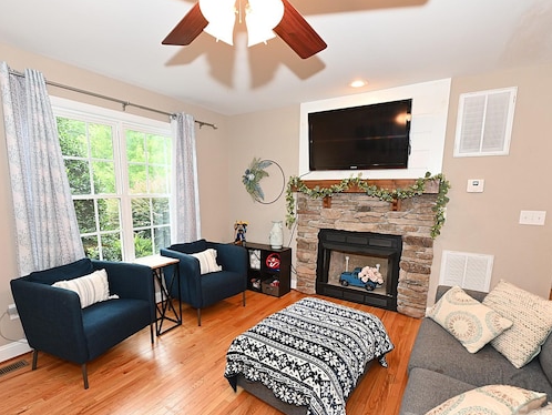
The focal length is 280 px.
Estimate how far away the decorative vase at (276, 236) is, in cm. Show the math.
Edges: (276, 221), (276, 248)
Real size ~ 36.8 cm
Apparent size = 248 - 221 = 27 px
Depth = focal length * real size / apparent size = 280 * 36.8 / 27 = 381.6 cm
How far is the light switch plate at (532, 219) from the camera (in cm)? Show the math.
Edges: (519, 217), (545, 218)
Real size ~ 24.1 cm
Apparent size = sqrt((545 - 519)**2 + (218 - 217)**2) = 26 px
Depth = focal length * real size / apparent size = 280 * 24.1 / 26 = 259.5 cm
